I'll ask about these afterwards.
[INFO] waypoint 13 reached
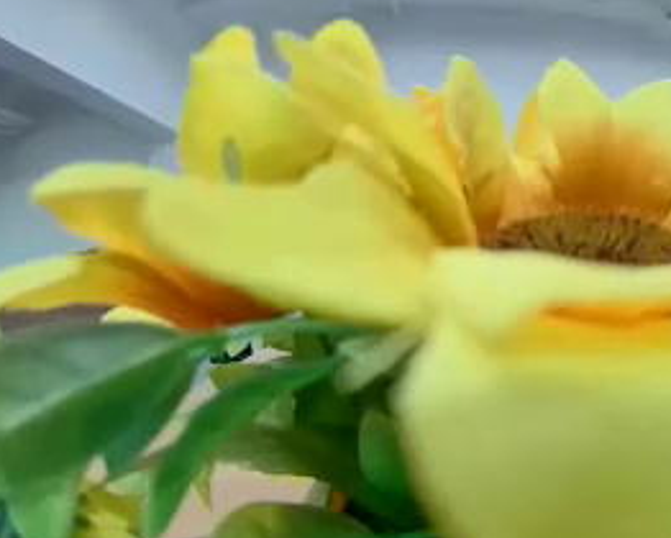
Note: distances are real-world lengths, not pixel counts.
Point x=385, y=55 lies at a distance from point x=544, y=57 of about 4ft.
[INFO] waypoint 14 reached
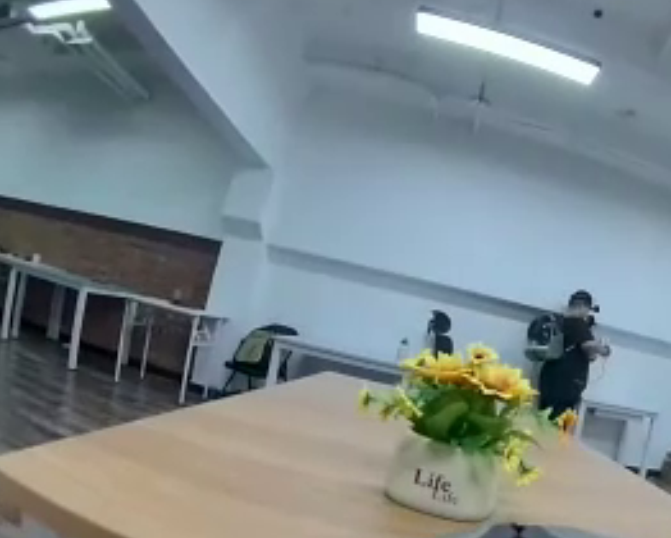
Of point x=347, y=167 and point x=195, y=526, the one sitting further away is point x=347, y=167.
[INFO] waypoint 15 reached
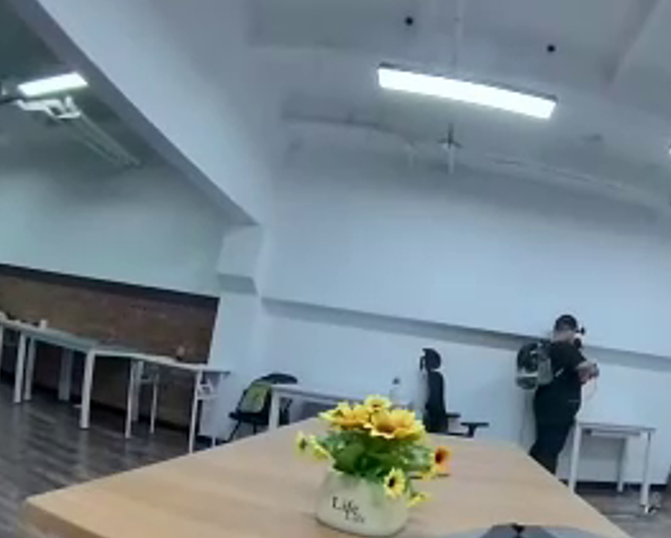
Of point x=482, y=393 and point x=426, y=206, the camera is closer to point x=482, y=393.
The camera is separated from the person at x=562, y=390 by 8ft.
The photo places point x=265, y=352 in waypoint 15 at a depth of 13ft.
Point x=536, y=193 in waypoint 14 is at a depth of 11ft.
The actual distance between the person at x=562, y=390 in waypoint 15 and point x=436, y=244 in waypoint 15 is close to 6ft.
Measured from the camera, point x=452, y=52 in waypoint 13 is 10ft away.
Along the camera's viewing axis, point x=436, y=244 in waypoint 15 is 12ft out.
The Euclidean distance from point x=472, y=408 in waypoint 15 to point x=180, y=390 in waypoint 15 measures 10ft.
